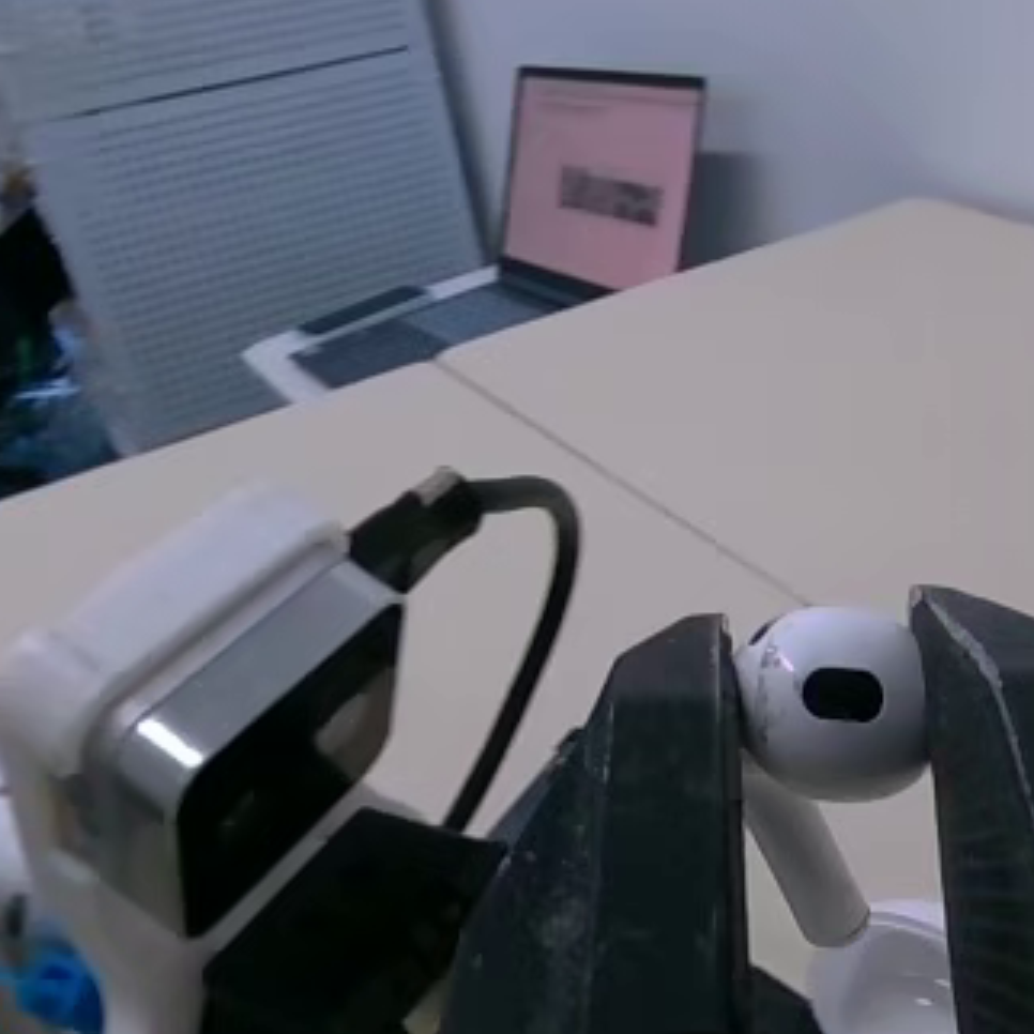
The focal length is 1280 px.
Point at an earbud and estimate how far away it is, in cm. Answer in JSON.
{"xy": [833, 675], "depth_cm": 9.7}
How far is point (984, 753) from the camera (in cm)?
7.8
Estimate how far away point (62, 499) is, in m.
0.68
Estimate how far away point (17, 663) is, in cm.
16.4
